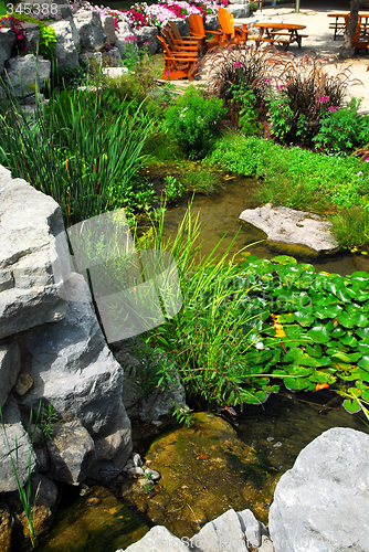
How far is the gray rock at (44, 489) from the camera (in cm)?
170.4
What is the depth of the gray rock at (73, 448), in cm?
175.0
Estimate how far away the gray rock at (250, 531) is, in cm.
153.8
